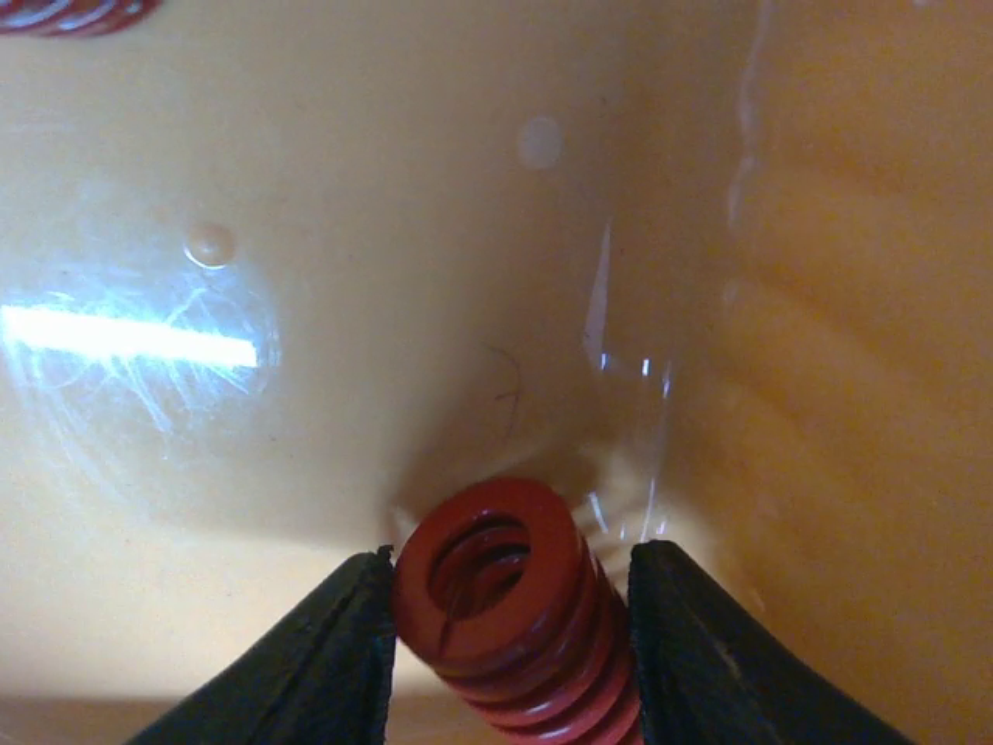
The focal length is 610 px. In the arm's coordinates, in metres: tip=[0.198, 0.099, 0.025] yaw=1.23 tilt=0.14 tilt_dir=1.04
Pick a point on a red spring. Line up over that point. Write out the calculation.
Red spring: at (505, 601)
Where the gripper would land: (498, 577)
Gap right in the image ≈ 0.000 m
Gap up in the image ≈ 0.006 m, ignoring height (the point only appears below the landing spot because of the viewpoint)
Image right, in the arm's axes = (cos(yaw), sin(yaw)) = (cos(1.23), sin(1.23)) = (0.334, 0.942)
Image up, in the arm's axes = (-sin(yaw), cos(yaw)) = (-0.942, 0.334)
Move = gap right × image right + gap up × image up = 0.000 × (0.334, 0.942) + 0.006 × (-0.942, 0.334) = (-0.006, 0.002) m
New position = tip + move = (0.198, 0.099) + (-0.006, 0.002) = (0.192, 0.101) m
Length of the move = √((-0.006)² + 0.002²) = 0.006 m
Lined up before moving (within 0.02 m)? 0.006 < 0.02, so yes
